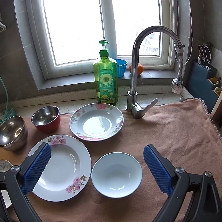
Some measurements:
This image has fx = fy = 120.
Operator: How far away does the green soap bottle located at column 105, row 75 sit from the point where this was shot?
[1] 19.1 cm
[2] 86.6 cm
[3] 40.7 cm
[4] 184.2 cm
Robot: 3
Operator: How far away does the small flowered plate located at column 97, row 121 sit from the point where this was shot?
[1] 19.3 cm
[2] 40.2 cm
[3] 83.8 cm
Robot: 2
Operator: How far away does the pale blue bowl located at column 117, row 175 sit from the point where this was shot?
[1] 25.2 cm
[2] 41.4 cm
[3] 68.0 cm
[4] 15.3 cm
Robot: 1
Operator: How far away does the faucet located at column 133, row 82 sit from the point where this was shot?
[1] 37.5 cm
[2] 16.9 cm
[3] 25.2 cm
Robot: 1
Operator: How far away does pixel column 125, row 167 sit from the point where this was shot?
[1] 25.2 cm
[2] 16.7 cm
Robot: 1
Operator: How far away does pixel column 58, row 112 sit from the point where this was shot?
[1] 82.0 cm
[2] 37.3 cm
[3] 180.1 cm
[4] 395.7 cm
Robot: 2
